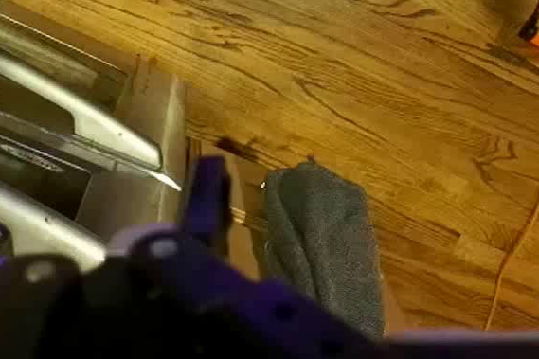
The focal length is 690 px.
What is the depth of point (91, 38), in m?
1.35
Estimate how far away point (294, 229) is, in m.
0.92
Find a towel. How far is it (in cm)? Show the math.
Location: (321, 230)
Endpoints: (257, 261), (376, 244)
Apparent size = √((376 − 257)² + (261 − 244)²) = 120 px
Actual size ≈ 16.4 cm
Distance from the camera = focal length × actual size ÷ apparent size = 690 × 16.4 ÷ 120 = 94.3 cm
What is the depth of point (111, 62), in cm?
129.4
